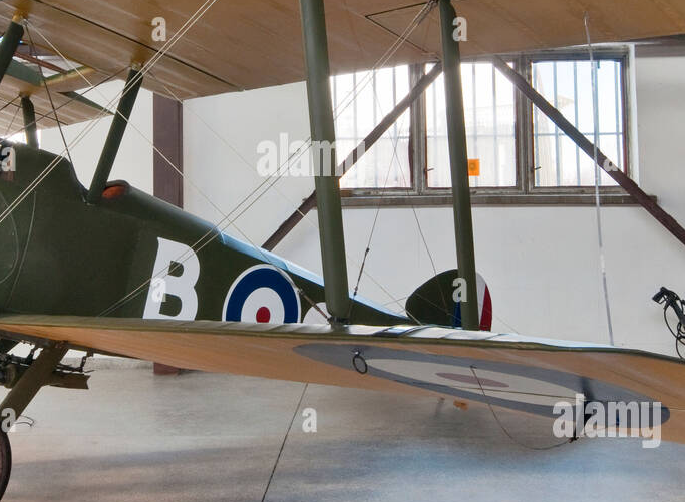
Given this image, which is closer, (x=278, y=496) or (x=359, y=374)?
(x=359, y=374)

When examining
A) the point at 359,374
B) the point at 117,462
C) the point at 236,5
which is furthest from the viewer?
the point at 117,462

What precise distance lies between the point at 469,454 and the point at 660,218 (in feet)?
13.9

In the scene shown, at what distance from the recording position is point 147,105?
8.24m

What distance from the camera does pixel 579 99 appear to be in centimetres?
828

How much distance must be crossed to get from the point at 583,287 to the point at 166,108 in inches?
178

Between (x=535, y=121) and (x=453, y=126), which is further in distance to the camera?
(x=535, y=121)

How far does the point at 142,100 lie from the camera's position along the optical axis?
8259 millimetres

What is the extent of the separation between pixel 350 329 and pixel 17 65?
2.88 meters

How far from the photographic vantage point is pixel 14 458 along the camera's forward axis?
443 centimetres

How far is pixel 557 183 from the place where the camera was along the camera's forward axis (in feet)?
27.1

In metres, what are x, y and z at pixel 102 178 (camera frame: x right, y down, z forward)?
(-1.20, -0.36, 3.89)

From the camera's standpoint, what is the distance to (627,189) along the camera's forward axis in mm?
7797

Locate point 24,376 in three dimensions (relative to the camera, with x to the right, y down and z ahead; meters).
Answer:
(-1.47, 0.58, 3.63)

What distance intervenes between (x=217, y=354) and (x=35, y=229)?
1.30 m

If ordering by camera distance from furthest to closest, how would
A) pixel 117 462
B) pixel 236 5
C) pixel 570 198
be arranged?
1. pixel 570 198
2. pixel 117 462
3. pixel 236 5

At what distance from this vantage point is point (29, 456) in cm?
451

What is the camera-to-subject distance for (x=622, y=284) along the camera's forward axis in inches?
317

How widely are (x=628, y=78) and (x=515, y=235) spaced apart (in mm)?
2018

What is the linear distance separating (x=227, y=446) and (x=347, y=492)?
121 cm

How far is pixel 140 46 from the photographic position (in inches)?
159

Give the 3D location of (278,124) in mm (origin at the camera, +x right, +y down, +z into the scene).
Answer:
(-667, -1308, 8084)

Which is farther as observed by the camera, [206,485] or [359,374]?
[206,485]
